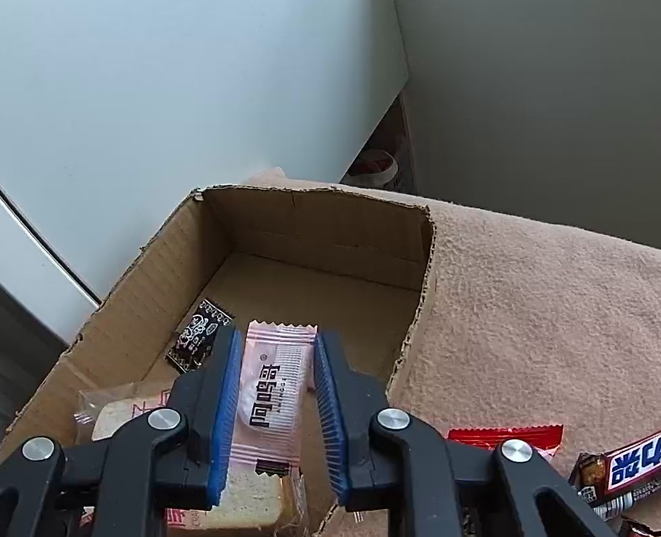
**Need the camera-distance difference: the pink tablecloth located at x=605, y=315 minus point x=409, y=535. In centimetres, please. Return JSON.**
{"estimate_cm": 14.9}

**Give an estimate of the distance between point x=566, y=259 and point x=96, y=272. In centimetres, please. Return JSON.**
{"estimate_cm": 31.9}

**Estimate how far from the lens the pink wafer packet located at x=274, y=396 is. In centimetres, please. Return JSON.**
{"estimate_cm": 11.1}

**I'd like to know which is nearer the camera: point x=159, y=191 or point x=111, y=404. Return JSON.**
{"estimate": "point x=111, y=404"}

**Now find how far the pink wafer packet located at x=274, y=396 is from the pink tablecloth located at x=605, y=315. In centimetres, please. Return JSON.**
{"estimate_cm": 20.1}

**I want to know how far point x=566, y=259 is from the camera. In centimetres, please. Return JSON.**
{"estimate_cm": 23.2}

